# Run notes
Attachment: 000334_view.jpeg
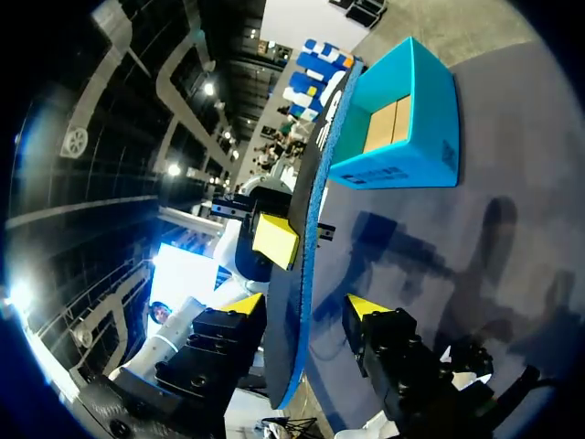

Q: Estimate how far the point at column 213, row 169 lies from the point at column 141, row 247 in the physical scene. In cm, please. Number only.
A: 405.6
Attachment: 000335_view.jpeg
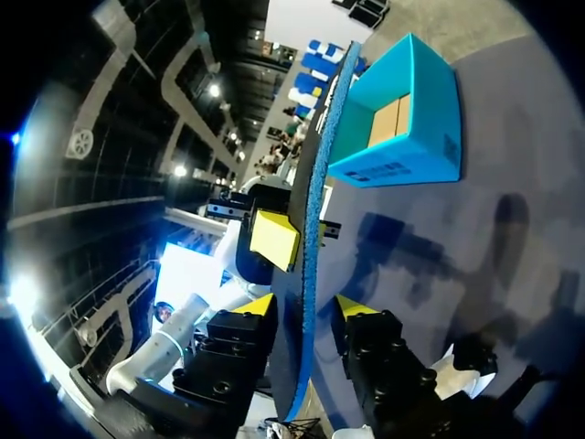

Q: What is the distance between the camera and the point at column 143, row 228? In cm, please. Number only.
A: 441.9
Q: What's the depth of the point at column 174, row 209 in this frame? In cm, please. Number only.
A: 530.1
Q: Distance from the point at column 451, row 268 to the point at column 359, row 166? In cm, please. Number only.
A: 27.3
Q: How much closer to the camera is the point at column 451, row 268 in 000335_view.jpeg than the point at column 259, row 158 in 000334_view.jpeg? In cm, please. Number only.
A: 634.9
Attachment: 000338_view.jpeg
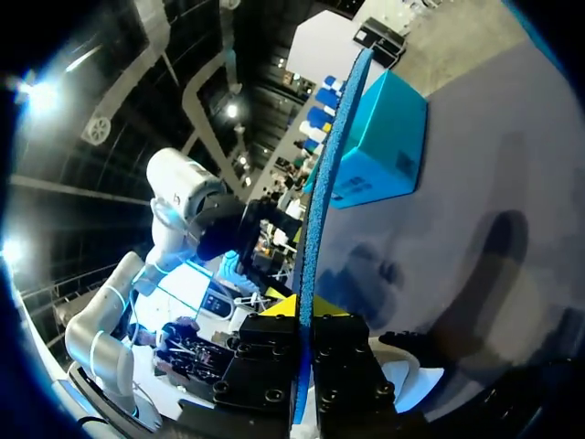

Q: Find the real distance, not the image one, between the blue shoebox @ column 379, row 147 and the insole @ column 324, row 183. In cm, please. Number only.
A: 28.5
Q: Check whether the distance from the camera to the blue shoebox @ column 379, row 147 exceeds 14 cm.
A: Yes
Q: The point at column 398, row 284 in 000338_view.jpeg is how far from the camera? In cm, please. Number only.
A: 26.7
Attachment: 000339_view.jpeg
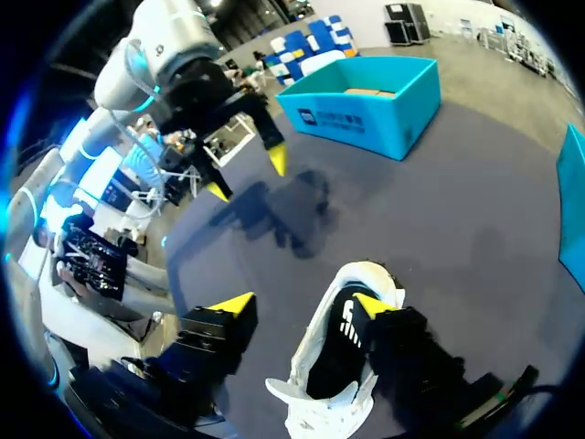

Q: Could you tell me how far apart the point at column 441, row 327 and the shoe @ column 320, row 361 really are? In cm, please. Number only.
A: 16.7
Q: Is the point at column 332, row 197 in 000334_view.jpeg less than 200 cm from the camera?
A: Yes
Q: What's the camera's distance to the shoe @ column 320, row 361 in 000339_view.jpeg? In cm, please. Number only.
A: 17.8
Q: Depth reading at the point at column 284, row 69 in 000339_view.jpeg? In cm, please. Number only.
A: 321.7
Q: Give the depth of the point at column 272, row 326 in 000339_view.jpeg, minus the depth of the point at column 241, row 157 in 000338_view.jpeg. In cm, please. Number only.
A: -705.9
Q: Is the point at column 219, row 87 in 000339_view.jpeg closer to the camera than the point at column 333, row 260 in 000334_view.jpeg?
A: Yes
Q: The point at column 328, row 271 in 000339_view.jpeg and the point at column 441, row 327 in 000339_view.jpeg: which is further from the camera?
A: point at column 328, row 271 in 000339_view.jpeg
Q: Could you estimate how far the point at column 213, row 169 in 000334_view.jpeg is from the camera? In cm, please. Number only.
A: 679.5
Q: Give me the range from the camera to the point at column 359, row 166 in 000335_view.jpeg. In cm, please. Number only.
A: 39.1
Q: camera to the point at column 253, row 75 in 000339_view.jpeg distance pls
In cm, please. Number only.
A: 392.6
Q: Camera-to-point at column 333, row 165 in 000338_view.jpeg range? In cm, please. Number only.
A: 7.1
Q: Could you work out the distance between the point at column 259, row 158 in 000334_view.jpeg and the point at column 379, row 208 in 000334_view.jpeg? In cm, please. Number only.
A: 682.4
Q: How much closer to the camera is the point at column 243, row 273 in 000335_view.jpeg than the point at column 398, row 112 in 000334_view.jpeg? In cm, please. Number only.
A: 22.6
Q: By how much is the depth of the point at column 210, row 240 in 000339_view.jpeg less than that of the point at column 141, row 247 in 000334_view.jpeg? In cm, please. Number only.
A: 401.2
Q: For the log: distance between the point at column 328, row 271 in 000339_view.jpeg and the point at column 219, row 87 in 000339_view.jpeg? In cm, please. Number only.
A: 29.7
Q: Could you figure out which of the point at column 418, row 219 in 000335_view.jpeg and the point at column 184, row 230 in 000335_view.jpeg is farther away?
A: point at column 184, row 230 in 000335_view.jpeg
